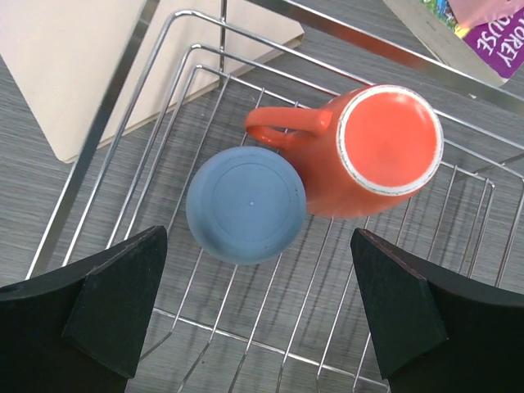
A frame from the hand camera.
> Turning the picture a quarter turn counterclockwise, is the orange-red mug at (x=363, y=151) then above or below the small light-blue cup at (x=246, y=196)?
Above
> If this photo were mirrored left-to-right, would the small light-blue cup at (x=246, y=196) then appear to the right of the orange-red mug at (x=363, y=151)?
Yes
